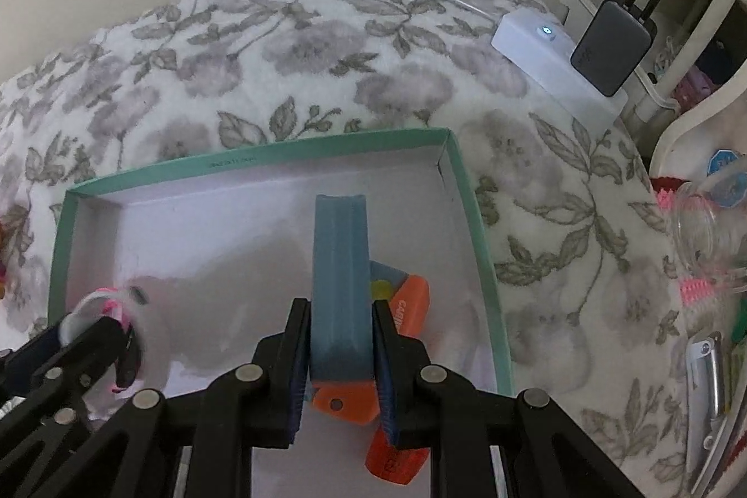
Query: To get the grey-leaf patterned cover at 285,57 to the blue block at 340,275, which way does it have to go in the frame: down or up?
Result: down
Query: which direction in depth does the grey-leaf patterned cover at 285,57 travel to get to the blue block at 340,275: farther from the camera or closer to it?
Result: closer
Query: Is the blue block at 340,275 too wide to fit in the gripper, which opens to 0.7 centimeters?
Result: Yes.
